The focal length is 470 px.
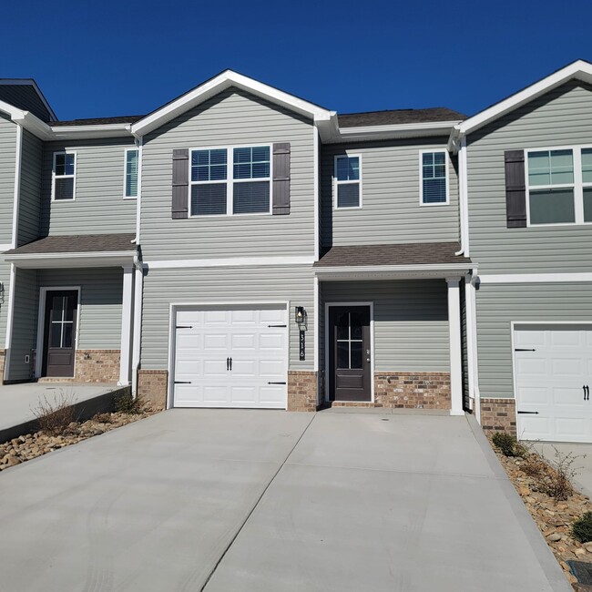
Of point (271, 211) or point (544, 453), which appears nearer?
point (544, 453)

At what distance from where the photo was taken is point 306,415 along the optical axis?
8836 millimetres

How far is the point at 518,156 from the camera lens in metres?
9.26

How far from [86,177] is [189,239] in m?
3.68

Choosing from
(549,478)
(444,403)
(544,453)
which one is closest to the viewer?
(549,478)

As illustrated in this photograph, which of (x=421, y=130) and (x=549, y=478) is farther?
(x=421, y=130)

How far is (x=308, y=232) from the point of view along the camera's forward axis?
9.62 metres

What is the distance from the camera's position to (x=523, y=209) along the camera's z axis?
9125 mm

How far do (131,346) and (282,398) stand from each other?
3448 millimetres

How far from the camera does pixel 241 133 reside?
32.9ft

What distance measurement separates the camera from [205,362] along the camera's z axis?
9.78 metres

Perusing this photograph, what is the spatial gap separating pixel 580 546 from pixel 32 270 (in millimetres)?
11621

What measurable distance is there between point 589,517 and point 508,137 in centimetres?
734

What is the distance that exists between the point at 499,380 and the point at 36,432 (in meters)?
8.02

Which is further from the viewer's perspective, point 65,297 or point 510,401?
point 65,297

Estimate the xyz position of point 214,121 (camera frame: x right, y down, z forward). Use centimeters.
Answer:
(-177, -379, 1016)

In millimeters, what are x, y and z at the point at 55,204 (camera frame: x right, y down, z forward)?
(-5955, -2263, 11562)

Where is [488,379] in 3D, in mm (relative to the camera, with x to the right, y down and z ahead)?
(3677, 1591, 8930)

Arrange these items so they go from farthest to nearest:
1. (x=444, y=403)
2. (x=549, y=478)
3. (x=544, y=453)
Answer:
(x=444, y=403) → (x=544, y=453) → (x=549, y=478)

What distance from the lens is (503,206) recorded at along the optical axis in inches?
364

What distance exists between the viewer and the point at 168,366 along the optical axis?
9773 millimetres

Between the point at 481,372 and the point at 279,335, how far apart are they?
3.99 meters

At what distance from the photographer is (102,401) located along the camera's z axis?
888 centimetres
